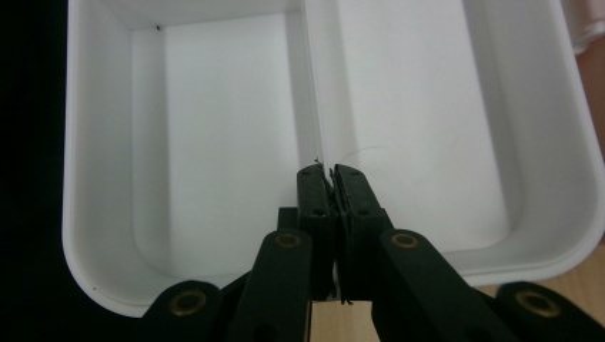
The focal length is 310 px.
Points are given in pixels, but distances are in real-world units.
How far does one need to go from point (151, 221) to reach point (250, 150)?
7.7 cm

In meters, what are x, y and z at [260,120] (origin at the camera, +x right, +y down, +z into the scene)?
(-0.027, -0.033, 0.205)

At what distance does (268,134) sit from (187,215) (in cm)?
7.3

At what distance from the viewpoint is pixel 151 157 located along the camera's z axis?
0.204m

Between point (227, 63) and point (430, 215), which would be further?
point (227, 63)

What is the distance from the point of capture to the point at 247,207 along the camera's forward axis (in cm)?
19.8

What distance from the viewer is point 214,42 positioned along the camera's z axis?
0.214 metres

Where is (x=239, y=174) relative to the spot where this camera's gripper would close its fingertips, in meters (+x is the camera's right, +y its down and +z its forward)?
(-0.050, -0.004, 0.089)

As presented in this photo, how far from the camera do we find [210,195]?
0.200 meters

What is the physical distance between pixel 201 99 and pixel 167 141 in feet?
0.120

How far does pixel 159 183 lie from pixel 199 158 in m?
0.030

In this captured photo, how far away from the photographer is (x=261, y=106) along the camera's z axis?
20.6 cm

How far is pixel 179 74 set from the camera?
0.692 feet

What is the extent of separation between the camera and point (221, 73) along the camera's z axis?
211 mm

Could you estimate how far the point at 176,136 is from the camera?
206mm

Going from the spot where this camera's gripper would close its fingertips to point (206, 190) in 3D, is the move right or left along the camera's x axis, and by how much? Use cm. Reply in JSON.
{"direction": "left", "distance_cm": 7.1}

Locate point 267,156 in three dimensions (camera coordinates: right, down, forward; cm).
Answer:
(-2.2, -0.9, 20.2)

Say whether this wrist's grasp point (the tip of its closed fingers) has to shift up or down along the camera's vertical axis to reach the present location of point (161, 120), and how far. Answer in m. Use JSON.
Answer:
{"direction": "up", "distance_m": 0.040}

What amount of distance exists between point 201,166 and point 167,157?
2.4 cm

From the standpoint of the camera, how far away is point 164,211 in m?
0.198

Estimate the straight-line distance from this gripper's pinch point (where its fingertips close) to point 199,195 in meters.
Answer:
0.116

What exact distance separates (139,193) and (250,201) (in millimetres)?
73

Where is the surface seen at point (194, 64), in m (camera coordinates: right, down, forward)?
(-0.074, -0.073, 0.212)
